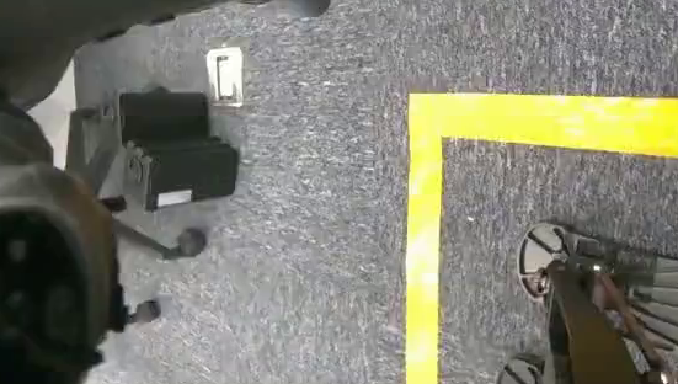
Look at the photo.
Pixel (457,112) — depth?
Maybe 25.6 inches.
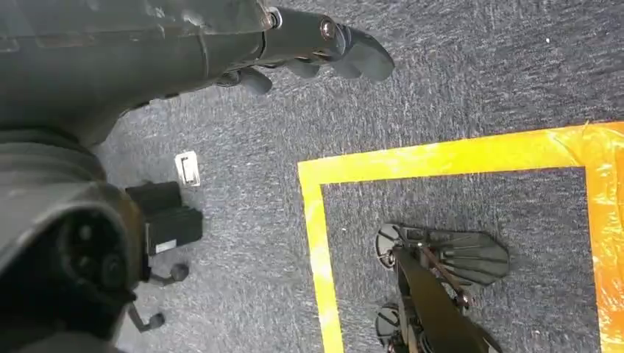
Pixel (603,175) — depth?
Maybe 17.1 inches.
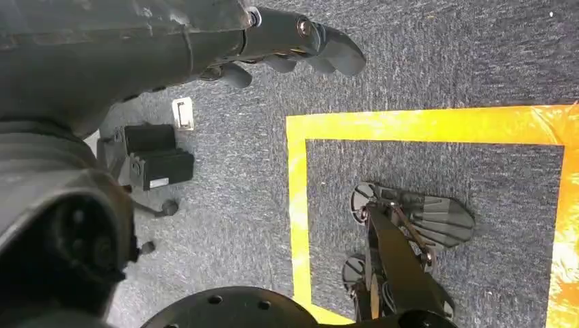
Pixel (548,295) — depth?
Maybe 17.6 inches.
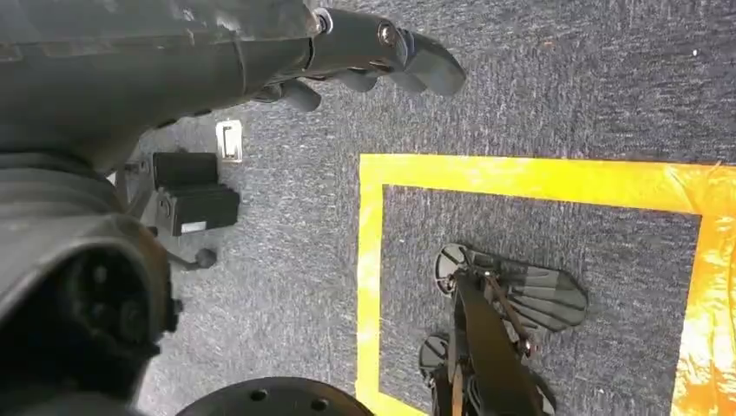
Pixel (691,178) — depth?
Maybe 17.2 inches.
